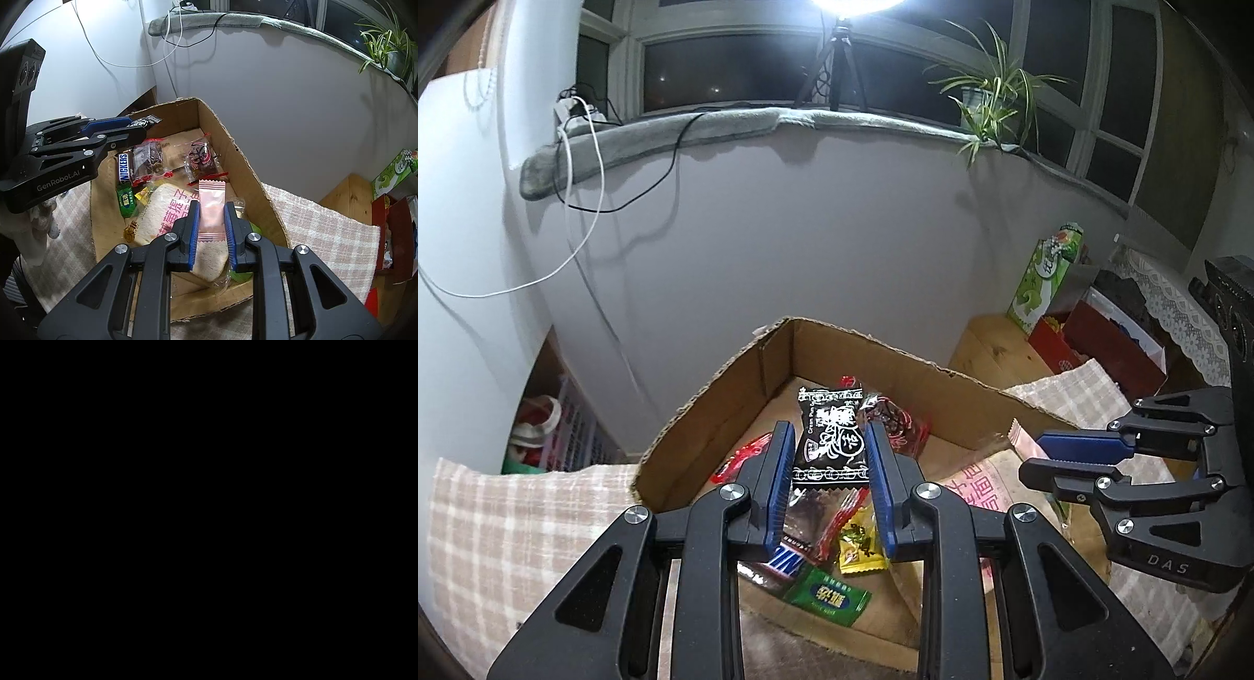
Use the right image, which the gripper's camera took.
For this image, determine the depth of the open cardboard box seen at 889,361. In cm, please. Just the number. 21.6
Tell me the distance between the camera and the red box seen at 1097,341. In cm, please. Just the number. 55.4
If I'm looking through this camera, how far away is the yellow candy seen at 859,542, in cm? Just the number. 15.9
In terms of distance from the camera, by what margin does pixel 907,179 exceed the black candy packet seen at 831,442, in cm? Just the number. 36.8
